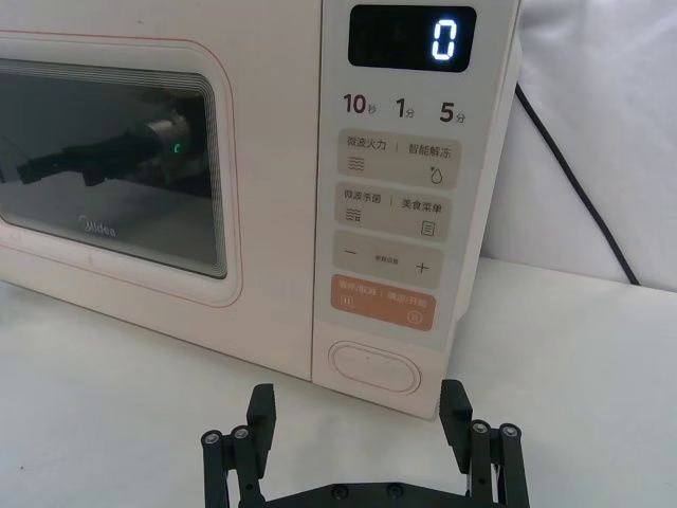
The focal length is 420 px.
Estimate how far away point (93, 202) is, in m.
0.29
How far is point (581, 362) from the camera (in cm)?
32.6
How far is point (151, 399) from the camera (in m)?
0.27
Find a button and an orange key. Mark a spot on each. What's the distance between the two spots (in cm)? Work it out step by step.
Button: pixel (373, 369), depth ≈ 25.1 cm
Orange key: pixel (383, 303), depth ≈ 22.8 cm
Difference in the image plane ≈ 4.3 cm
Depth difference = 25.1 - 22.8 = 2.3 cm
Straight-line distance = √(difference in the image plane² + depth difference²) = √(4.3² + 2.3²) = 4.9 cm
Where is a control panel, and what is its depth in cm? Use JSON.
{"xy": [397, 201], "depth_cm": 20.3}
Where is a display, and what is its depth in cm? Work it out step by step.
Location: (413, 37)
Opposite edges: (350, 33), (472, 40)
Size in pixels = √((472 - 350)² + (40 - 33)²) = 122 px
True size ≈ 5.2 cm
Distance from the camera = focal length × true size / size in pixels = 420 × 5.2 / 122 = 17.9 cm
